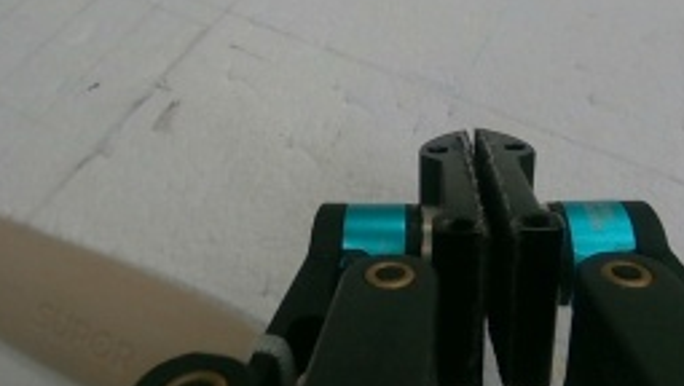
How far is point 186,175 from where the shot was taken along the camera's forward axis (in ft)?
0.490

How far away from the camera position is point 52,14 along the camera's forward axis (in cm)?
18.3

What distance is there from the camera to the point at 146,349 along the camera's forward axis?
129 millimetres

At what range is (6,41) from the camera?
0.179m

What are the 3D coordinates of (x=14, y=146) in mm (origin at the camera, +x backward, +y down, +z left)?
(-159, -12, 83)

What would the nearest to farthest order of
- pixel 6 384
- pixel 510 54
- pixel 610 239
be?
pixel 610 239, pixel 6 384, pixel 510 54

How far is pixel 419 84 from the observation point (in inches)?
6.14

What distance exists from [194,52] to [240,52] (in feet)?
0.043

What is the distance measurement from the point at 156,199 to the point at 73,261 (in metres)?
0.022

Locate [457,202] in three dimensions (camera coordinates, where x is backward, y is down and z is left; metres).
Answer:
(-0.083, 0.001, -0.017)

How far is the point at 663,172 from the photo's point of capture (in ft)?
0.443

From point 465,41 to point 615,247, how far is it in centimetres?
10.0

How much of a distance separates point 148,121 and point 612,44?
12.9cm

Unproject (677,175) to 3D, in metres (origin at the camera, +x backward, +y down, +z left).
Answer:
(-0.135, -0.004, -0.082)

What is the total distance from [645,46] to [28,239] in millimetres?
167

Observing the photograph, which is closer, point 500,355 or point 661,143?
point 500,355

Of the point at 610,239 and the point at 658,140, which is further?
the point at 658,140

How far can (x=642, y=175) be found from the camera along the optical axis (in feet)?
0.445

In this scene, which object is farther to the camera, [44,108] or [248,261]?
[44,108]

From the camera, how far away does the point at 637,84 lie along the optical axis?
0.149 metres

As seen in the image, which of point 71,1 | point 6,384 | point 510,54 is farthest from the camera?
point 71,1

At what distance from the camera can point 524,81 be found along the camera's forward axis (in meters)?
0.153

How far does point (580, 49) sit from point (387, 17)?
0.057m
